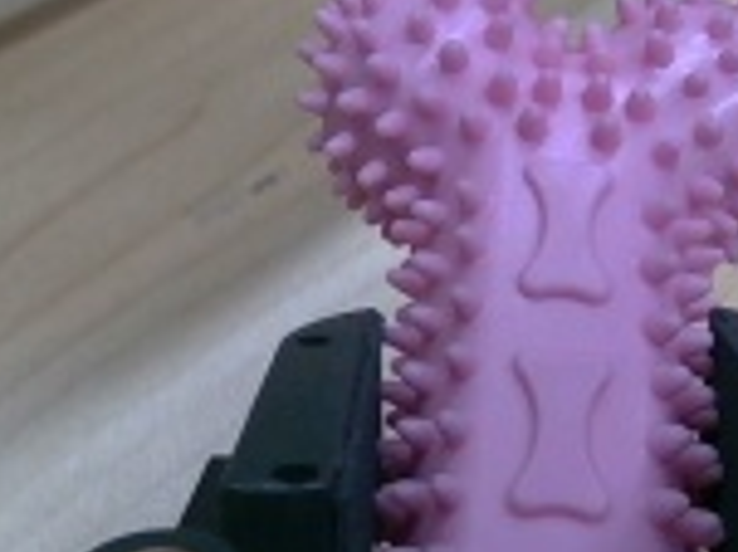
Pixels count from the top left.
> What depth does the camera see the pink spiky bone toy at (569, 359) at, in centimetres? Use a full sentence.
The depth of the pink spiky bone toy at (569, 359) is 8.1 cm.
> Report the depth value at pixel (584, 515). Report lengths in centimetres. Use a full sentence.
The camera sees pixel (584, 515) at a depth of 7.5 cm.
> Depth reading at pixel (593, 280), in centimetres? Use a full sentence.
The distance from the camera to pixel (593, 280) is 8.4 cm.
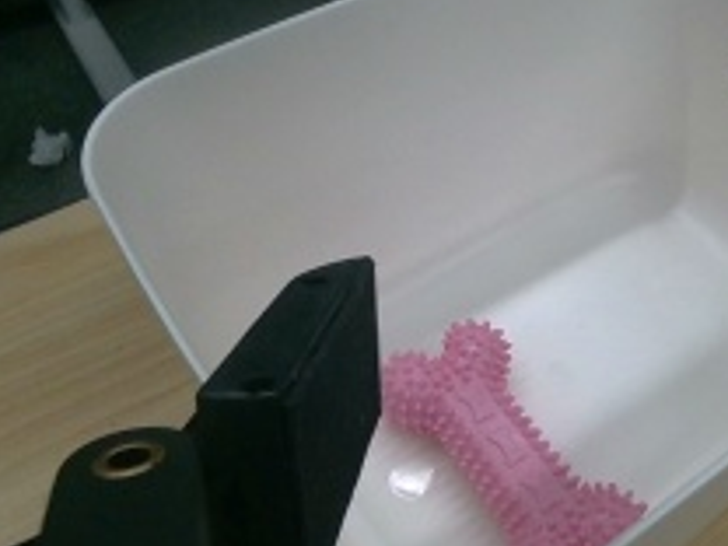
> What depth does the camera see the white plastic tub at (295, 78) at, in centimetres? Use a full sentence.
The depth of the white plastic tub at (295, 78) is 25.4 cm.
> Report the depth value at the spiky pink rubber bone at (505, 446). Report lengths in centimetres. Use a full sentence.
The camera sees the spiky pink rubber bone at (505, 446) at a depth of 27.0 cm.
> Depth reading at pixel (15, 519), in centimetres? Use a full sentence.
The distance from the camera to pixel (15, 519) is 30.6 cm.
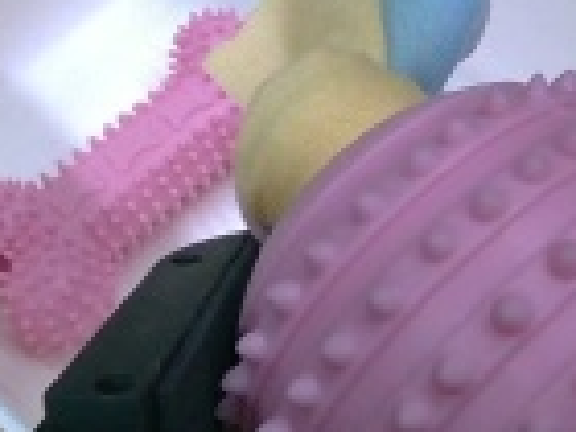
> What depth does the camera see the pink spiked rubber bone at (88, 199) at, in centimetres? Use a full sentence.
The depth of the pink spiked rubber bone at (88, 199) is 26.7 cm.
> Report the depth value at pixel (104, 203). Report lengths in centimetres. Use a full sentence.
The camera sees pixel (104, 203) at a depth of 26.5 cm.
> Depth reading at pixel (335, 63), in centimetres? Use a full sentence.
The distance from the camera to pixel (335, 63) is 8.7 cm.
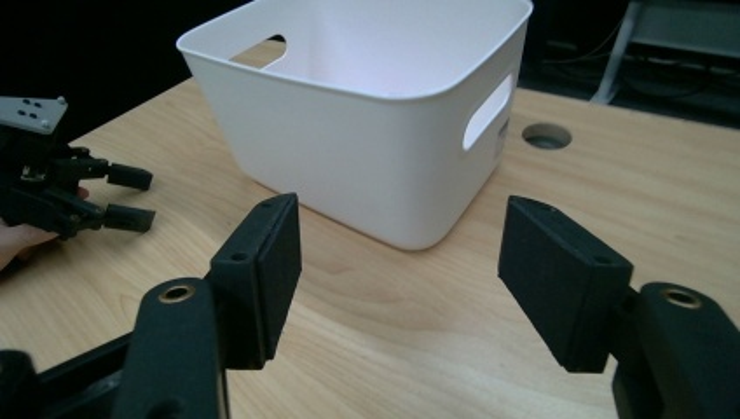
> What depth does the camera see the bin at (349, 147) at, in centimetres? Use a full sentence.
The depth of the bin at (349, 147) is 25.2 cm.
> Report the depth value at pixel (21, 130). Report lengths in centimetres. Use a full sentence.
The camera sees pixel (21, 130) at a depth of 29.4 cm.
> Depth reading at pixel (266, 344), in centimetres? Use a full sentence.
The distance from the camera to pixel (266, 344) is 7.7 cm.
